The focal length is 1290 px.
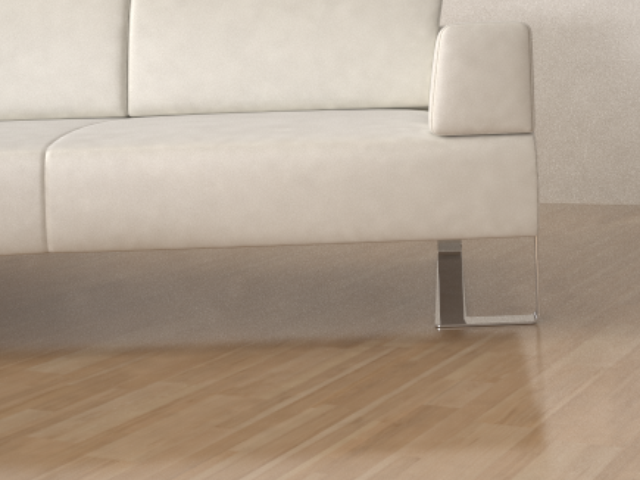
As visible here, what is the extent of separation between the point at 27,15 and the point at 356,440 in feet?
5.13

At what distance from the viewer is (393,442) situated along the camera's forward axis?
1842 mm

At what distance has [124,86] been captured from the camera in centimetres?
297

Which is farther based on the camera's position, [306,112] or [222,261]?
[222,261]

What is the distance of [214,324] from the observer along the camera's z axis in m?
2.65

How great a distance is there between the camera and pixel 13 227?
2.41 m

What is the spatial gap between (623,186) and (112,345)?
2.04 metres

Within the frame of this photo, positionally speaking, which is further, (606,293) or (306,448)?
(606,293)

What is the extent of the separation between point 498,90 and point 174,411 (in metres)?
0.77

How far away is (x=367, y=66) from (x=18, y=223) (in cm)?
89

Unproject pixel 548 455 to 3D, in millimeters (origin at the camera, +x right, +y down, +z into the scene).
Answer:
(302, 281, 1742)

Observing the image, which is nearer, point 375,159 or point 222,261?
point 375,159

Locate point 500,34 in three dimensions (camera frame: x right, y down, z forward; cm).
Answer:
(32, -36, 227)

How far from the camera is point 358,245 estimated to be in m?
3.53

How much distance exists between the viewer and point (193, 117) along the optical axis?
277 centimetres

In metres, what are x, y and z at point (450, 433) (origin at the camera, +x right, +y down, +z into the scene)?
(0.19, 0.27, 1.86)

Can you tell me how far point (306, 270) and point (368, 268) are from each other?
0.15 meters

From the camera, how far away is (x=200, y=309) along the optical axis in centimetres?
280

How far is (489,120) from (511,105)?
0.05 m

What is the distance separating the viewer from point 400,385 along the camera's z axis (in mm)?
2129

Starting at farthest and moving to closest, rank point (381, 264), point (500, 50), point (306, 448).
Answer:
1. point (381, 264)
2. point (500, 50)
3. point (306, 448)

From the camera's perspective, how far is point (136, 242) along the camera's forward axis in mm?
2392

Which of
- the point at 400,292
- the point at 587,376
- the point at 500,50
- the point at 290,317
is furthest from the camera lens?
the point at 400,292
